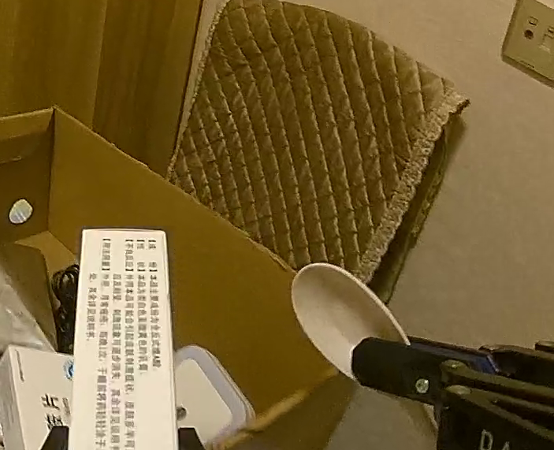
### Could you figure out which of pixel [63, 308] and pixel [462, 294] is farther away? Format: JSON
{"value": "pixel [462, 294]"}

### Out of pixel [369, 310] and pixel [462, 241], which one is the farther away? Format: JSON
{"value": "pixel [462, 241]"}

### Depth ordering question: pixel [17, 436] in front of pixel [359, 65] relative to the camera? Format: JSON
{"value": true}

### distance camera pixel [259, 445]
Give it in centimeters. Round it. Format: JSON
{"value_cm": 25}

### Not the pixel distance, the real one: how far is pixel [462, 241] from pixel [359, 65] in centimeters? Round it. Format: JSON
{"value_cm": 27}

